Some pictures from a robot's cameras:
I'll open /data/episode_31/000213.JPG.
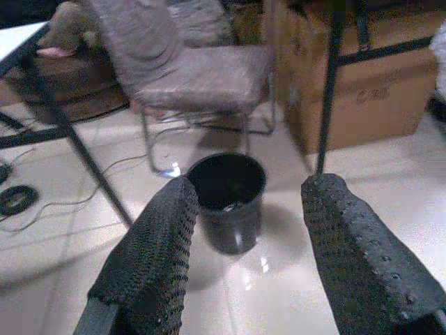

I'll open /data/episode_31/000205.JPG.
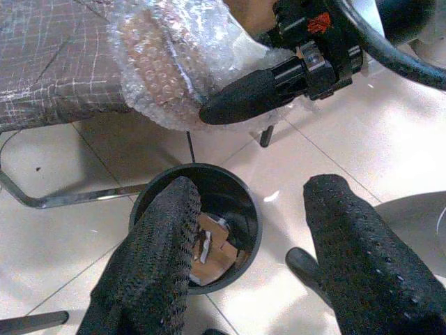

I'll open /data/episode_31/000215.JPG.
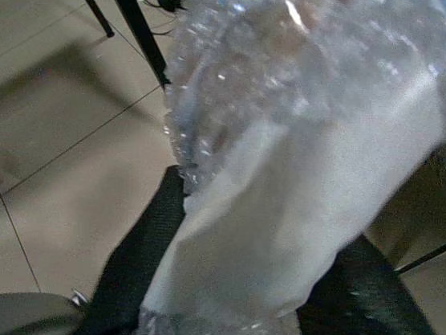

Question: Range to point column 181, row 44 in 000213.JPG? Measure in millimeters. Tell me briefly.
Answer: The depth of point column 181, row 44 in 000213.JPG is 1154 mm.

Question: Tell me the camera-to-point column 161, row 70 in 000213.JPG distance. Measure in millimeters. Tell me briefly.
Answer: The camera is separated from point column 161, row 70 in 000213.JPG by 1019 mm.

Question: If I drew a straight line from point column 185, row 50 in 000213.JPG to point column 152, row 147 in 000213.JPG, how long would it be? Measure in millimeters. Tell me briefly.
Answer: distance from point column 185, row 50 in 000213.JPG to point column 152, row 147 in 000213.JPG is roughly 486 mm

